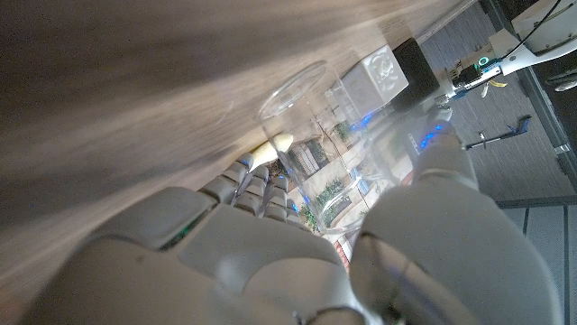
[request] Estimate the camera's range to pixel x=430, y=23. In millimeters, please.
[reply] Maybe 355 mm.
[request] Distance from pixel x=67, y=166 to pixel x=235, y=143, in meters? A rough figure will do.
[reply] ~0.14 m
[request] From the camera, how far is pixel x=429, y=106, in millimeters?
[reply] That's 472 mm.
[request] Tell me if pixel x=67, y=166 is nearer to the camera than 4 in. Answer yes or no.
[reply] Yes.
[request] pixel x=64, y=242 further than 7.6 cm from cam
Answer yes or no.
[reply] Yes.
